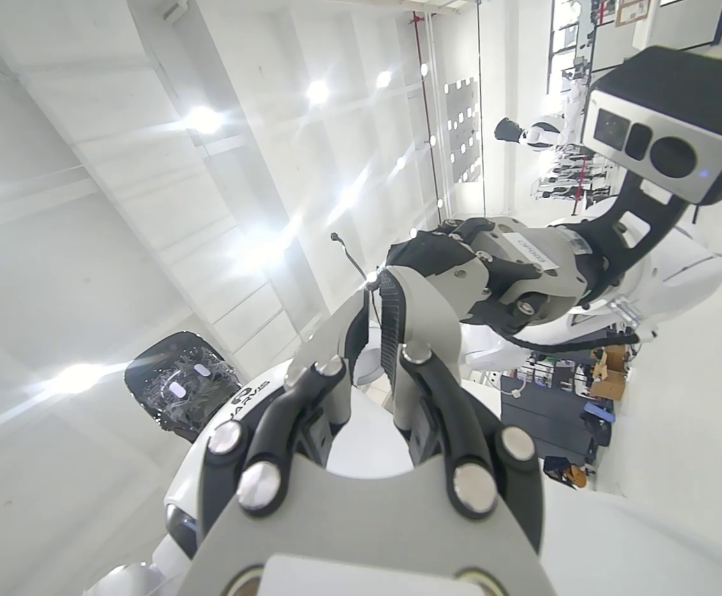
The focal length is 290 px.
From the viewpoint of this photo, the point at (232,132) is 405.7 cm away.
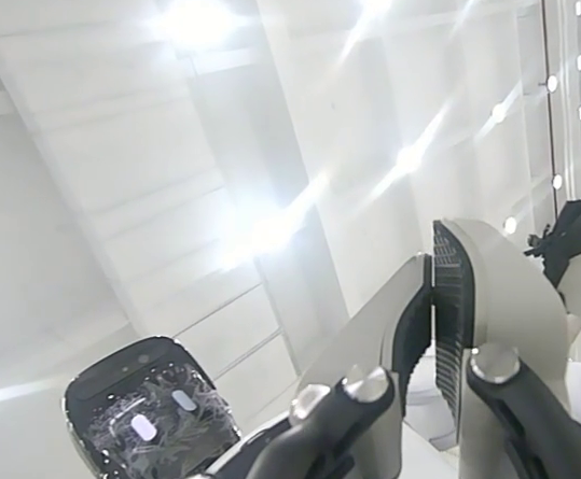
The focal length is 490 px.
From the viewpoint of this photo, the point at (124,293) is 486.4 cm away.
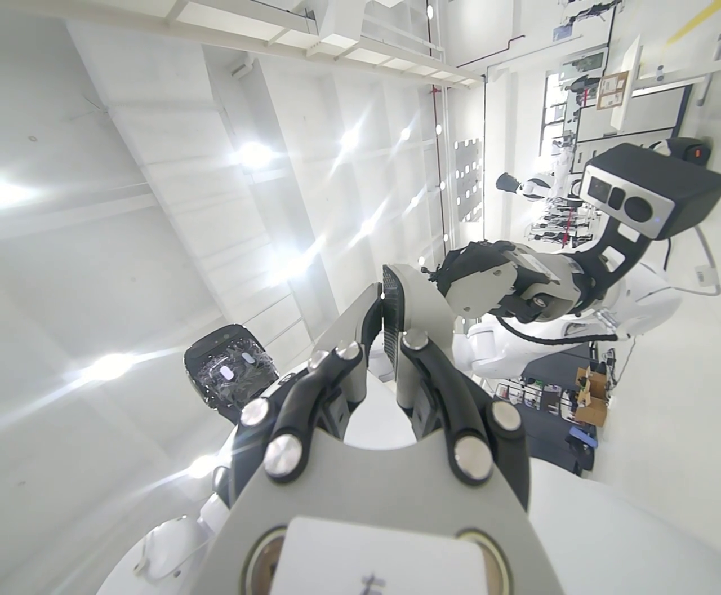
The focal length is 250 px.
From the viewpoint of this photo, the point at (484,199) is 673.3 cm away.
